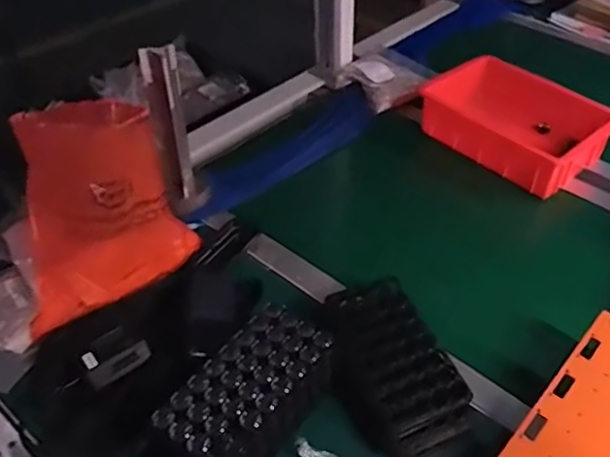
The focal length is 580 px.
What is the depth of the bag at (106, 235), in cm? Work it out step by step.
Endpoints: (63, 102), (63, 326)
Physical size ≈ 27.7 cm
Apparent size = 326 - 102 = 224 px
Depth = focal length × physical size / apparent size = 580 × 27.7 / 224 = 71.7 cm
